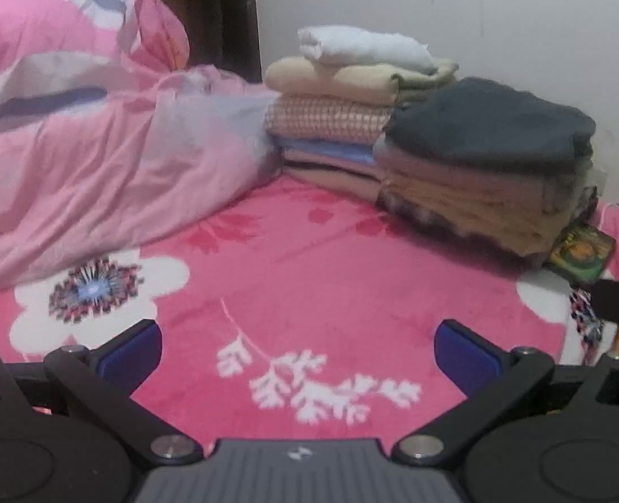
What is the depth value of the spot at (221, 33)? Somewhere near 229.5cm.
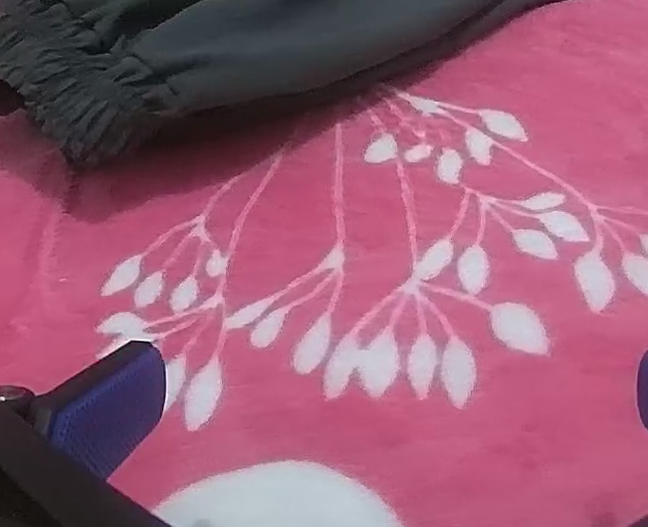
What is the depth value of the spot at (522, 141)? Somewhere near 29.0cm.
